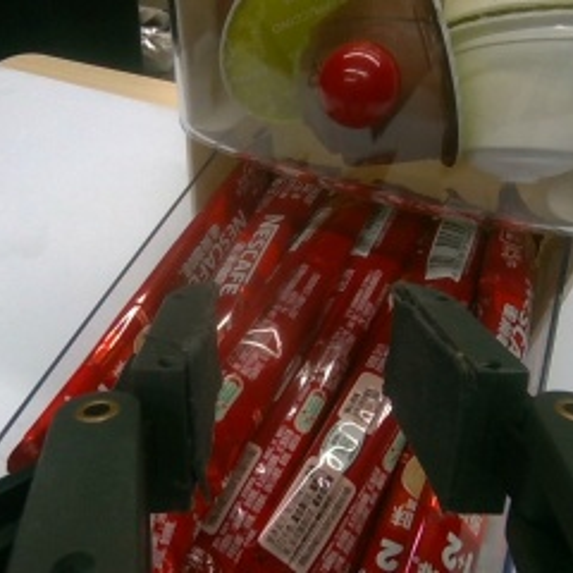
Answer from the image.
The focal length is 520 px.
### Viewed upside down, would the red knob look lower in the photo than the red stick packets at (x=313, y=359)?
yes

### As the camera sees it, on which side, left or right, is the white cup free to be touched without a sideways swipe also catching the red stick packets at (x=313, y=359)?
right

### With sorted(objs, key=lambda o: o.x), would the white cup appear before or after a detection at the image's centre column?
after

### Moving your eyes upward from the bottom of the picture, which do you hit first: the white cup or the red stick packets at (x=313, y=359)?
the red stick packets

